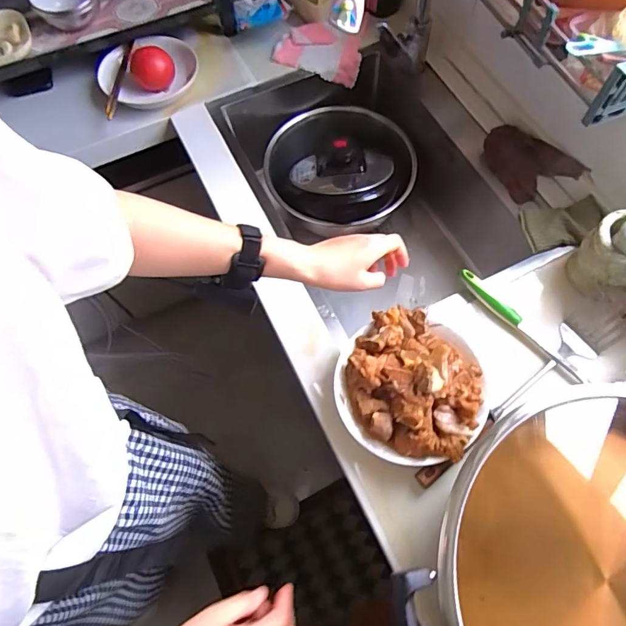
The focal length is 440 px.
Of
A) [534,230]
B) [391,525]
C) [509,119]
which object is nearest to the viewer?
[391,525]

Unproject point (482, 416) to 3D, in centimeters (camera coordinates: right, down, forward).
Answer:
(22.6, 13.7, 57.4)

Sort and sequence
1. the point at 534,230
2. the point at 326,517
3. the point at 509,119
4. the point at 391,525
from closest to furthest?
the point at 391,525, the point at 534,230, the point at 509,119, the point at 326,517

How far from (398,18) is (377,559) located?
4.513ft

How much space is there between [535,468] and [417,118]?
0.725 m

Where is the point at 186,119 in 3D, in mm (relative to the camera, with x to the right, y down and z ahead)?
(-240, -371, 871)

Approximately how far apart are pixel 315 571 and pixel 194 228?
118.6 cm

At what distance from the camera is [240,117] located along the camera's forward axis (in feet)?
3.126

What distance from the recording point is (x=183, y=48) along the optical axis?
90.8 centimetres

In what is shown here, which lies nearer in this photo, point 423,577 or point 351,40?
point 423,577

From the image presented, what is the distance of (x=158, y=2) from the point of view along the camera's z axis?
34.87 inches

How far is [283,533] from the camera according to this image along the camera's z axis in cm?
131.8

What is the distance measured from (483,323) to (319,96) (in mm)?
631

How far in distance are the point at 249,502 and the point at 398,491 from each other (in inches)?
35.38

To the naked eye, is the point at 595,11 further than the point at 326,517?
No

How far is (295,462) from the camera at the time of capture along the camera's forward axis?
1390mm

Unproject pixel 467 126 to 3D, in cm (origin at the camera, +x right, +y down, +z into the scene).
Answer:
(31.3, -37.6, 87.9)

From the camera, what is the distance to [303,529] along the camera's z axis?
1.313 m

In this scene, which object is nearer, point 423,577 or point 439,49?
point 423,577

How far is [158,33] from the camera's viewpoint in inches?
35.17

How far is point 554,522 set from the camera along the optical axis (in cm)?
50.3

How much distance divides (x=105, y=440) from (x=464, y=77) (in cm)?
90.9

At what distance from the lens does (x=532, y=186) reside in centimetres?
77.9
